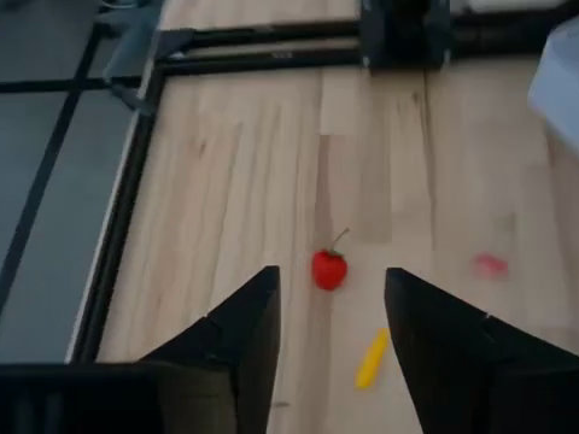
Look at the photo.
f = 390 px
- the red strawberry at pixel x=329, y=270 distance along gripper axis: 28.6 centimeters
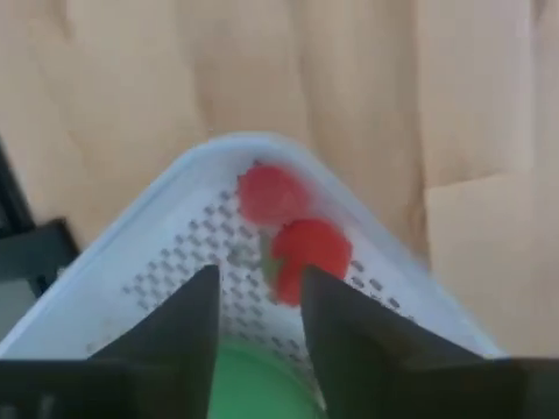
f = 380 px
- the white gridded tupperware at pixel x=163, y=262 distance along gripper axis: 7.8 centimeters
